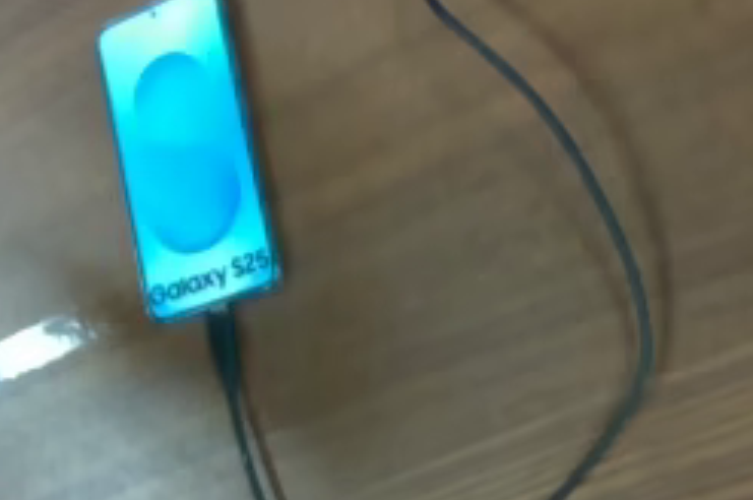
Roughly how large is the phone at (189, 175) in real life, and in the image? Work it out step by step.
Actual size ≈ 14.4 cm
Edge pixels: (153, 4), (216, 302)
Size in the image = √((216 − 153)² + (302 − 4)²) = 305 px
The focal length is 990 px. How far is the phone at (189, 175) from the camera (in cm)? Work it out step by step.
Depth = focal length × actual size / size in the image = 990 × 14.4 / 305 = 46.7 cm
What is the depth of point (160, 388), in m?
0.453
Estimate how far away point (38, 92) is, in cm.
48.6
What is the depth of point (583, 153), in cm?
39.8
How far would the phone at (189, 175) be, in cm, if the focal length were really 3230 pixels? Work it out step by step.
Depth = focal length × actual size / size in the image = 3230 × 14.4 / 305 = 152.5 cm
